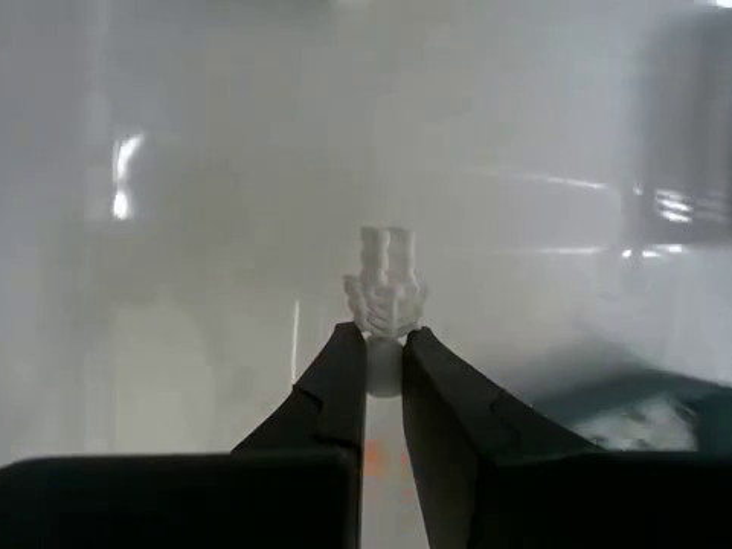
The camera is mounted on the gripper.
1. ok so the surface at x=127, y=389 and the small white ribbed trinket located at x=386, y=290, which one is further away from the camera in this shot
[A] the surface at x=127, y=389 [B] the small white ribbed trinket located at x=386, y=290
[A] the surface at x=127, y=389
2. If I'm looking through this camera, how far away is the surface at x=38, y=513?
[A] 2.1 cm [B] 5.3 cm [C] 3.4 cm [D] 1.4 cm
[C] 3.4 cm
3. Say whether the surface at x=163, y=31 sits closer to the lens than the surface at x=705, y=354 does.
[A] Yes [B] No
[A] Yes
4. Now find how far the small white ribbed trinket located at x=386, y=290 is from the surface at x=69, y=404.
[A] 15.8 cm [B] 3.4 cm [C] 7.4 cm [D] 34.1 cm
[A] 15.8 cm
5. What's the 3D distance the surface at x=705, y=354 to the surface at x=38, y=513?
[A] 53.8 cm [B] 23.2 cm [C] 15.2 cm [D] 35.3 cm
[D] 35.3 cm
6. Distance from the surface at x=372, y=109 to the surface at x=64, y=386?
[A] 4.5 cm [B] 8.8 cm [C] 17.2 cm
[C] 17.2 cm
7. Find the depth of the surface at x=372, y=109.
[A] 95.0 cm [B] 45.3 cm [C] 199.2 cm [D] 21.6 cm
[D] 21.6 cm
